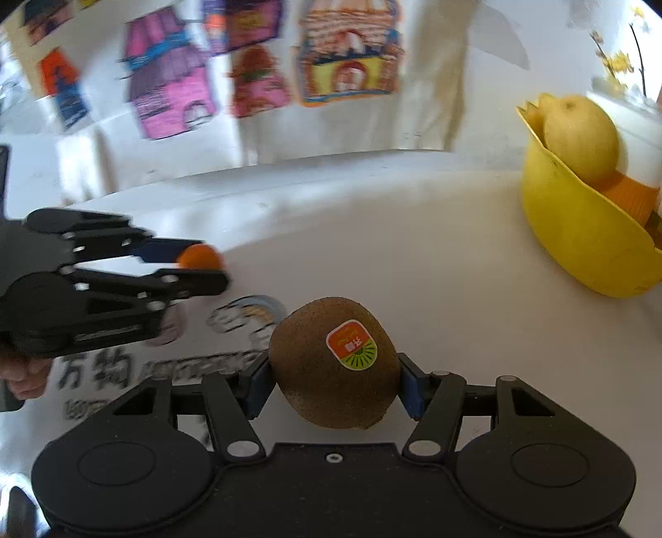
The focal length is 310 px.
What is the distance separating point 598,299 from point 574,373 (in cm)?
8.2

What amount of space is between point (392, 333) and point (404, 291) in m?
0.033

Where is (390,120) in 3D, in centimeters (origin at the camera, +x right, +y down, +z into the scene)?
(4.8, -14.1, 23.6)

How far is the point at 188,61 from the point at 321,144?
0.132 meters

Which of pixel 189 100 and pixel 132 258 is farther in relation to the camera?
pixel 132 258

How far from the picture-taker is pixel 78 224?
150 millimetres

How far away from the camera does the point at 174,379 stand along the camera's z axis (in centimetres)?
17.5

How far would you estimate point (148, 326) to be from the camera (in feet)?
0.440

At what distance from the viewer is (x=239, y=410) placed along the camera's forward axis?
0.071 meters

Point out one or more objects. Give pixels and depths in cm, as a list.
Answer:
- yellow bowl [579, 243]: 16.9 cm
- pear [579, 138]: 12.1 cm
- kiwi [334, 361]: 11.0 cm

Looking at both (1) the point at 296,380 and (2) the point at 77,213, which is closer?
(1) the point at 296,380

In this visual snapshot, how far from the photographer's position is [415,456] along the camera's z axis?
5.4cm

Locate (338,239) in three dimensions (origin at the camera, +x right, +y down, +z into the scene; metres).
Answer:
(0.003, -0.036, 0.238)

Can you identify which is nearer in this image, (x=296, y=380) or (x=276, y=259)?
(x=296, y=380)

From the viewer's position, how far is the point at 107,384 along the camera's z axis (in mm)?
169

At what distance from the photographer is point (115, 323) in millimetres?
117

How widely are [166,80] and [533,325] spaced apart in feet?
1.071

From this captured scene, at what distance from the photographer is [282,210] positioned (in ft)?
0.846
